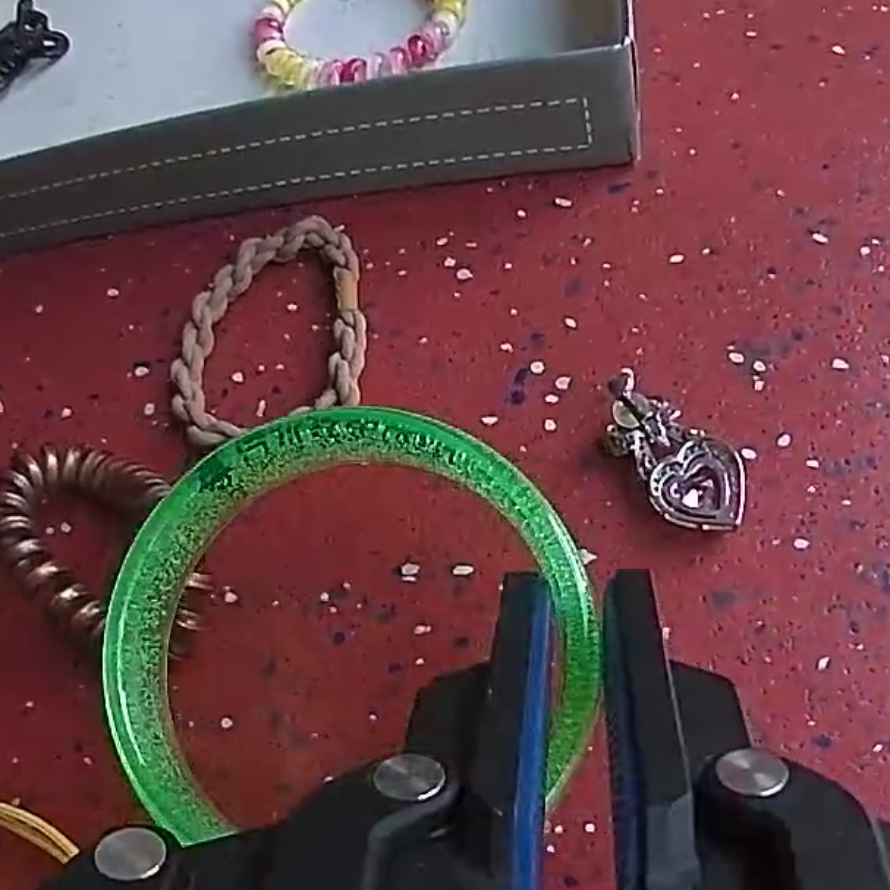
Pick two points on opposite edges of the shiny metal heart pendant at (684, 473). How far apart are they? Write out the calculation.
True size ≈ 3.1 cm
Endpoints: (611, 421), (743, 516)
Size in pixels = sqrt((743 - 611)^2 + (516 - 421)^2) = 163 px
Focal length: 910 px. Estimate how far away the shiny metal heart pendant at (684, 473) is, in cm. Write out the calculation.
Depth = focal length * true size / size in pixels = 910 * 3.1 / 163 = 17.3 cm
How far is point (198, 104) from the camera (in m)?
0.24
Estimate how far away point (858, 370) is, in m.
0.18
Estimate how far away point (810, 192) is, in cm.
20.4
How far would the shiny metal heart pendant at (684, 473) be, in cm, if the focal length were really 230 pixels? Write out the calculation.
Depth = focal length * true size / size in pixels = 230 * 3.1 / 163 = 4.4 cm
